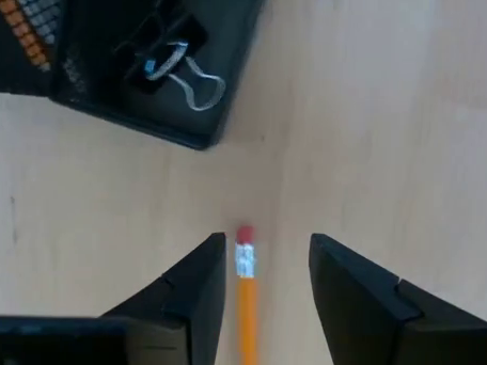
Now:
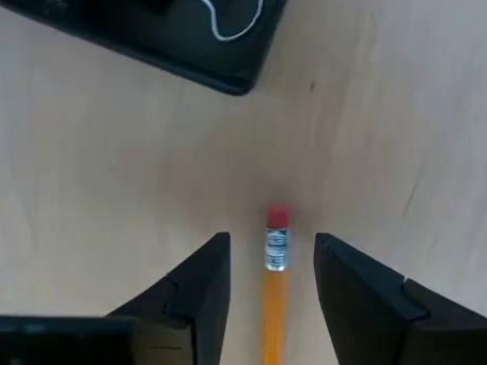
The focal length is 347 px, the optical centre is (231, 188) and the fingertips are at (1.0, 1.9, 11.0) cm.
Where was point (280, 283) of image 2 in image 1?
[251, 289]
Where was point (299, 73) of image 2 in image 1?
[251, 129]
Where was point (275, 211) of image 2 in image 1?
[242, 229]
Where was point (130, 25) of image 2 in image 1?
[131, 104]
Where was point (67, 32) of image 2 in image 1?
[84, 112]
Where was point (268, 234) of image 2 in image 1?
[239, 246]
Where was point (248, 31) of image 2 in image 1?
[217, 103]
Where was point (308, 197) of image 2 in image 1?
[265, 219]
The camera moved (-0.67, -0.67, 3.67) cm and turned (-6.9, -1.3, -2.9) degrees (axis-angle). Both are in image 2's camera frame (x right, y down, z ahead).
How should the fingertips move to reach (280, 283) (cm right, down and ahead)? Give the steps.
Match in image 1: (251, 289)
Lens distortion: small
With the camera's turn undone = (251, 289) rotated by (6.9, 1.3, 2.9) degrees = (254, 246)
Parallax in y = 246 − 283 = -37 px
Pixels from centre = 246 − 188 = 58 px
Depth = (focal length × move down − pixels from centre × move ahead) / parallax = (347 × (-0.67) − 58 × 3.67) / (-37) = (-232.49 − 212.86) / (-37) = -445.35 / (-37) = 12.0 cm
Right of the camera = (x − centre x) × depth / focal length = (280 − 231) × 12.0 / 347 = 1.7 cm
Down from the camera = (y − centre y) × depth / focal length = (283 − 188) × 12.0 / 347 = 3.3 cm
From the fingertips = (right, down, depth) − fingertips = (1.7, 3.3, 12.0) − (1.0, 1.9, 11.0) = (0.7, 1.4, 1.0) cm
Is that point where the fingertips would close? maybe
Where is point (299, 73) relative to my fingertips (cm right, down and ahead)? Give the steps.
Match in image 1: (251, 129)
Lens distortion: small
With the camera's turn undone = (251, 129) rotated by (6.9, 1.3, 2.9) degrees = (264, 86)
Parallax in x = 264 − 299 = -35 px
Pixels from centre = 264 − 231 = 33 px
Depth = (focal length × move right − pixels from centre × move ahead) / parallax = (347 × (-0.67) − 33 × 3.67) / (-35) = (-232.49 − 121.11) / (-35) = -353.6 / (-35) = 10.1 cm
Right of the camera = (x − centre x) × depth / focal length = (299 − 231) × 10.1 / 347 = 2.0 cm
Down from the camera = (y − centre y) × depth / focal length = (73 − 188) × 10.1 / 347 = -3.3 cm
From the fingertips = (right, down, depth) − fingertips = (2.0, -3.3, 10.1) − (1.0, 1.9, 11.0) = (1.0, -5.2, -0.9) cm
Is that point where the fingertips would close? no
